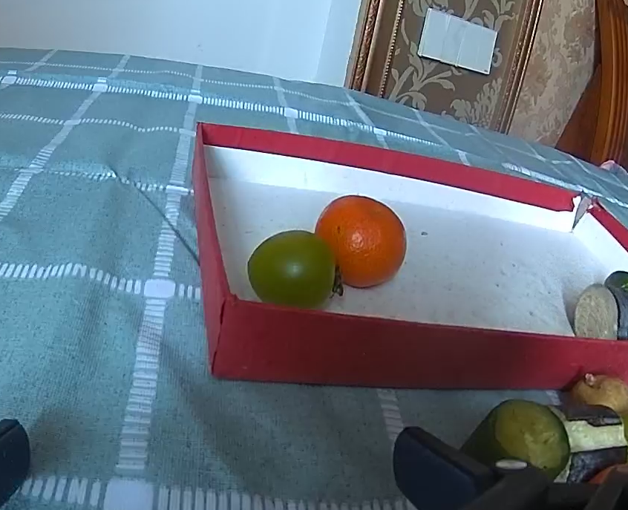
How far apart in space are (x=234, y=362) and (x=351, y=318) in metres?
0.042

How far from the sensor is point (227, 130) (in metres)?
0.327

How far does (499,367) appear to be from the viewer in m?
0.209

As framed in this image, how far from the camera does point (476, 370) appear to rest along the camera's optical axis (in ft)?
0.681

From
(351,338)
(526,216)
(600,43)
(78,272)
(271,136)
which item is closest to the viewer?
(351,338)

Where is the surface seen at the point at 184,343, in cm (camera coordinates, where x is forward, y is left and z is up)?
(19.8, 4.8, -3.3)

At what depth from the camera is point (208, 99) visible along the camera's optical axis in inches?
19.51

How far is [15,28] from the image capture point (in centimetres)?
70.5

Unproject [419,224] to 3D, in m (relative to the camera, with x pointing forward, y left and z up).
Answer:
(0.347, -0.067, 0.020)

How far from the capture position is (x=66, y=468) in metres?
0.135

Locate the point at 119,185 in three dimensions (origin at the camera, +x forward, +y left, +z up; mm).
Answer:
(298, 108, 41)

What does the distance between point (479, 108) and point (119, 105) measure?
78.8 cm

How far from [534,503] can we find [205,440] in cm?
10.6

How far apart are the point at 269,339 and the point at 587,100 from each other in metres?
1.223

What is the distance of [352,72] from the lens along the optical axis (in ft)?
2.881

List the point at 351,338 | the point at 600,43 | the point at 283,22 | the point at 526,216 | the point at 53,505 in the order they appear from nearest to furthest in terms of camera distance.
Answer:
the point at 53,505
the point at 351,338
the point at 526,216
the point at 283,22
the point at 600,43

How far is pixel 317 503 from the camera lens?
0.496 feet

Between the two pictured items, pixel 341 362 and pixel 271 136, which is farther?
pixel 271 136

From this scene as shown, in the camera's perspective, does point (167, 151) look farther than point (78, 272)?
Yes

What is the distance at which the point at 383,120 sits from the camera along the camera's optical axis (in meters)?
0.592

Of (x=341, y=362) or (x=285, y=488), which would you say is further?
(x=341, y=362)

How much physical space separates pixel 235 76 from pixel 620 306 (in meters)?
0.495

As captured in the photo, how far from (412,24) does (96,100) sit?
62.7 cm
